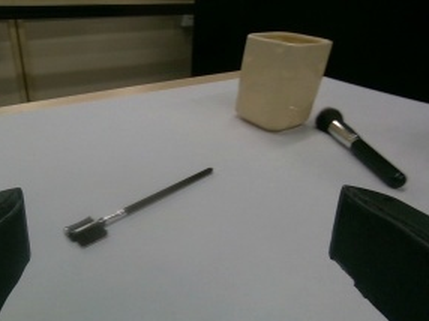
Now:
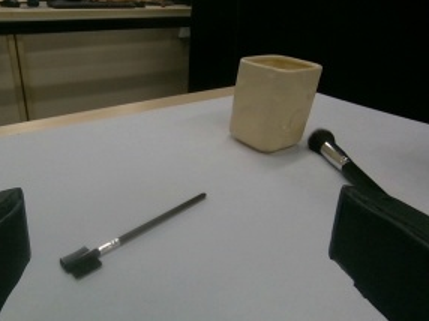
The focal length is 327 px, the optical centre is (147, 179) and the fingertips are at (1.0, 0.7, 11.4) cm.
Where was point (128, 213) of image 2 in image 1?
[132, 186]
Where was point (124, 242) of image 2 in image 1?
[130, 213]
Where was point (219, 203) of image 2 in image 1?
[226, 178]
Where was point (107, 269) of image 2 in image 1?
[113, 238]
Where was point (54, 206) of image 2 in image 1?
[57, 179]
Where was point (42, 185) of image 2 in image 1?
[42, 161]
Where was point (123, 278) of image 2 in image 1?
[129, 248]
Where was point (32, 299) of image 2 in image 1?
[37, 266]
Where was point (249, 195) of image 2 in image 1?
[256, 171]
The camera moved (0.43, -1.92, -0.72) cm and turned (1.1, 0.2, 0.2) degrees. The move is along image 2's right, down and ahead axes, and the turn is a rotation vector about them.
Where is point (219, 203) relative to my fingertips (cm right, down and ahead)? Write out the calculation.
Same point in image 1: (226, 178)
Lens distortion: small
Without the rotation = (226, 178) rotated by (-1.1, -0.2, -0.2) degrees = (225, 184)
Parallax in y = 184 − 203 = -19 px
Pixels from centre = 184 − 179 = 5 px
Depth = (focal length × move down − pixels from centre × move ahead) / parallax = (327 × (-1.92) − 5 × (-0.72)) / (-19) = (-627.84 − (-3.6)) / (-19) = -624.24 / (-19) = 32.9 cm
Right of the camera = (x − centre x) × depth / focal length = (219 − 147) × 32.9 / 327 = 7.2 cm
Down from the camera = (y − centre y) × depth / focal length = (203 − 179) × 32.9 / 327 = 2.4 cm
From the fingertips = (right, down, depth) − fingertips = (7.2, 2.4, 32.9) − (1.0, 0.7, 11.4) = (6.2, 1.7, 21.5) cm
Would closing now pinch that exact spot? no
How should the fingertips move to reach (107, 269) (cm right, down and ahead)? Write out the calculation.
Same point in image 1: (113, 238)
Lens distortion: small
Without the rotation = (113, 238) rotated by (-1.1, -0.2, -0.2) degrees = (112, 245)
Parallax in y = 245 − 269 = -24 px
Pixels from centre = 245 − 179 = 66 px
Depth = (focal length × move down − pixels from centre × move ahead) / parallax = (327 × (-1.92) − 66 × (-0.72)) / (-24) = (-627.84 − (-47.52)) / (-24) = -580.32 / (-24) = 24.2 cm
Right of the camera = (x − centre x) × depth / focal length = (107 − 147) × 24.2 / 327 = -3.0 cm
Down from the camera = (y − centre y) × depth / focal length = (269 − 179) × 24.2 / 327 = 6.7 cm
From the fingertips = (right, down, depth) − fingertips = (-3.0, 6.7, 24.2) − (1.0, 0.7, 11.4) = (-4.0, 6.0, 12.8) cm
Would closing now pinch that exact spot? no
